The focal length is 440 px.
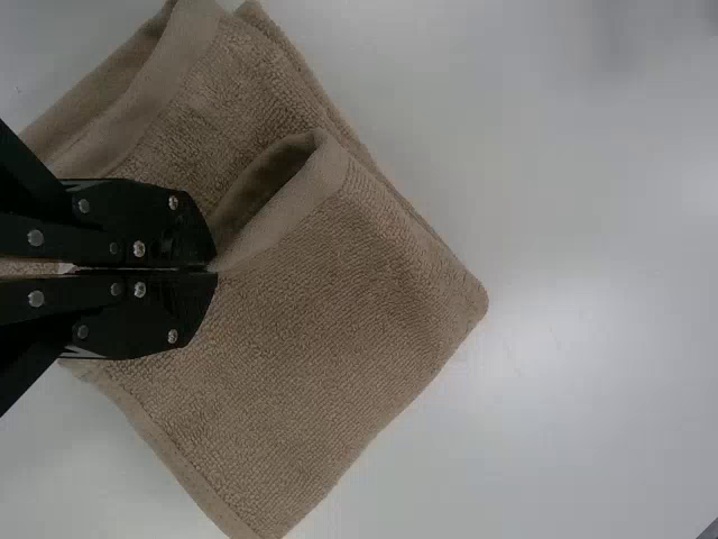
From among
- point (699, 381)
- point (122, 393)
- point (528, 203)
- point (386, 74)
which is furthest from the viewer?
point (699, 381)

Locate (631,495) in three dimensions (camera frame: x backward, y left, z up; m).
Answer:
(-0.380, -0.232, -0.199)

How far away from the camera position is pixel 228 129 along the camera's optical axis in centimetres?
23.0

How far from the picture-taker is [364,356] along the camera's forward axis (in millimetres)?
245

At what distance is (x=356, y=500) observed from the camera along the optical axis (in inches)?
11.25

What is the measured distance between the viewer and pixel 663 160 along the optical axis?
34.5cm

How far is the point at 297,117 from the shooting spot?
0.777ft

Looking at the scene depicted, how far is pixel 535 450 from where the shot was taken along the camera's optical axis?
1.101 ft

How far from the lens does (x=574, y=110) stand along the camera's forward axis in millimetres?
308

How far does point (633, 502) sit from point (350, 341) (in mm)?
325

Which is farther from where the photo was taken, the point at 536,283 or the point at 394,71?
the point at 536,283

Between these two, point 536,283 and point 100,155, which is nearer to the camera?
point 100,155

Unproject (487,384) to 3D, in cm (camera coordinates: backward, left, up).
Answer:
(-31.2, -8.7, -8.3)

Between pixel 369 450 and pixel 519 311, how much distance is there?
0.464ft

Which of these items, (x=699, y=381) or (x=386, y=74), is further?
(x=699, y=381)

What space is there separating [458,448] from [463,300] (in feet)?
0.391

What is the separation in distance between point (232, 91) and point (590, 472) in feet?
1.269

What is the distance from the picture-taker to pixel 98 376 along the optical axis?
20.7 cm

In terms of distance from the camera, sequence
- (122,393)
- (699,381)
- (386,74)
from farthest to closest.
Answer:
(699,381) > (386,74) > (122,393)

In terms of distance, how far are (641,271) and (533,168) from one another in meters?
0.137

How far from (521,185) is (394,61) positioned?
119 millimetres

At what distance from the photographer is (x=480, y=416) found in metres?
0.313

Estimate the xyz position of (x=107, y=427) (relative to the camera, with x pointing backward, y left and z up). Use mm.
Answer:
(-241, 141, -88)
